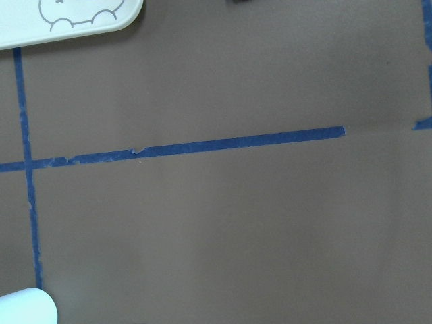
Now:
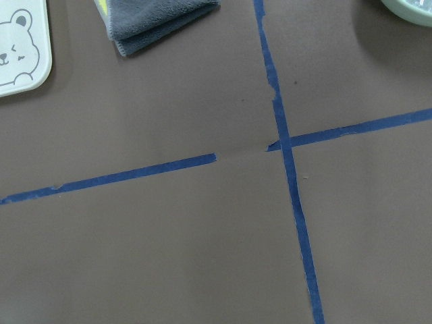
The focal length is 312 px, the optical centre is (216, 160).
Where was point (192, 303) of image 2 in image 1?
[295, 301]
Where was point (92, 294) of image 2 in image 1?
[171, 278]
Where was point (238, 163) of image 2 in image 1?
[373, 141]
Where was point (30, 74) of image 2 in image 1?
[114, 12]
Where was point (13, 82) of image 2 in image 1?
[92, 21]
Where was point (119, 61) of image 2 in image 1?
[228, 4]
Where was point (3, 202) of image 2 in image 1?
[70, 162]
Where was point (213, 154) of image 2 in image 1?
[341, 128]
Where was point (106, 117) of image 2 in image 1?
[206, 71]
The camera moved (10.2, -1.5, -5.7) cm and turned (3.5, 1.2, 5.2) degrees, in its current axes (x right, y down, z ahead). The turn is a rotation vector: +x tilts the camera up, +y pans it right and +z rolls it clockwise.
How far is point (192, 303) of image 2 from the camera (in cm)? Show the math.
In image 1: (295, 301)
Lens distortion: small
Without the rotation = (295, 301) rotated by (-3.5, -1.2, -5.2) degrees = (304, 316)
Shift in x = 304 - 192 = 112 px
Pixels from centre = 304 - 216 = 88 px
Depth = (focal length * move right - pixels from centre * move ahead) / shift = (312 * 10.2 - 88 * (-5.7)) / 112 = (3182.4 - (-501.6)) / 112 = 3684 / 112 = 32.9 cm
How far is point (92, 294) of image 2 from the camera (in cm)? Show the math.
In image 1: (171, 278)
Lens distortion: small
Without the rotation = (171, 278) rotated by (-3.5, -1.2, -5.2) degrees = (175, 305)
Shift in x = 175 - 92 = 83 px
Pixels from centre = 175 - 216 = -41 px
Depth = (focal length * move right - pixels from centre * move ahead) / shift = (312 * 10.2 - (-41) * (-5.7)) / 83 = (3182.4 - 233.7) / 83 = 2948.7 / 83 = 35.5 cm
